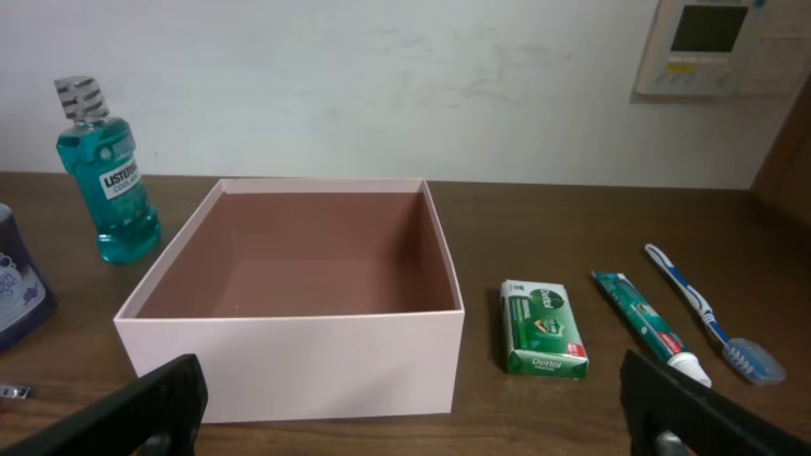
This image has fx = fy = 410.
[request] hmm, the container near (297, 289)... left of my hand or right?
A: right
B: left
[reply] B
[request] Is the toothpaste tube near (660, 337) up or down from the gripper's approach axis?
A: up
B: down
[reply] B
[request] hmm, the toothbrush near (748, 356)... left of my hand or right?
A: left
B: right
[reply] B
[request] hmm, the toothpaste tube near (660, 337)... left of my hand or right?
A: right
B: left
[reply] A
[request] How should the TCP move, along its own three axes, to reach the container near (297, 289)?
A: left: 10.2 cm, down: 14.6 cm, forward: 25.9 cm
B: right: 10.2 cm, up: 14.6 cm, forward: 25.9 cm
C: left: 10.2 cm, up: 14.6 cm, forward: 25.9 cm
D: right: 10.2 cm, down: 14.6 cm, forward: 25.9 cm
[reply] A
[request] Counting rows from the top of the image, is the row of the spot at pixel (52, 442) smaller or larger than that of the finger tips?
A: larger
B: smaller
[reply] A
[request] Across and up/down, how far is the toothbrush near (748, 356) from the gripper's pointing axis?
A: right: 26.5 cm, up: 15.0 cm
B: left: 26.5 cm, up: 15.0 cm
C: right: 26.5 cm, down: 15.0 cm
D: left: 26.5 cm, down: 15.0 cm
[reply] C
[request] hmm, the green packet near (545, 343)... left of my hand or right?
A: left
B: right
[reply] B
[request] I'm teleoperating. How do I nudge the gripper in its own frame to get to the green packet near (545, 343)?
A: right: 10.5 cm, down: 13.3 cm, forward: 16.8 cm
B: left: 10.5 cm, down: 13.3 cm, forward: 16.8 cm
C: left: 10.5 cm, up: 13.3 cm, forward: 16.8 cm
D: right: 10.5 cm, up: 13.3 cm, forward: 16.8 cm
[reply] A
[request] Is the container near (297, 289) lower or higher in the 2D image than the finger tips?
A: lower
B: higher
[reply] B
